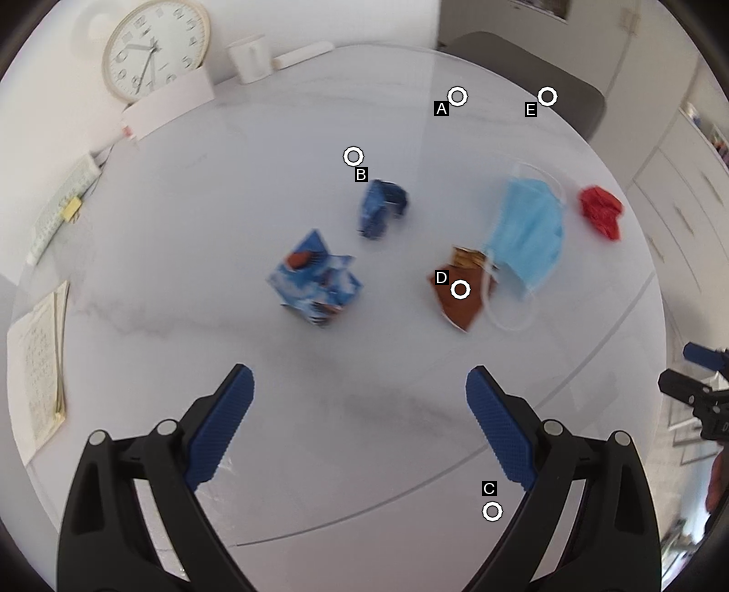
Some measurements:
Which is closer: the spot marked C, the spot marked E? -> spot marked C
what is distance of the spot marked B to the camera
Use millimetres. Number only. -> 301
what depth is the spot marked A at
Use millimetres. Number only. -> 369
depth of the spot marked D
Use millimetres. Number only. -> 214
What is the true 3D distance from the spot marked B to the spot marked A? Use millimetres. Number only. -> 258
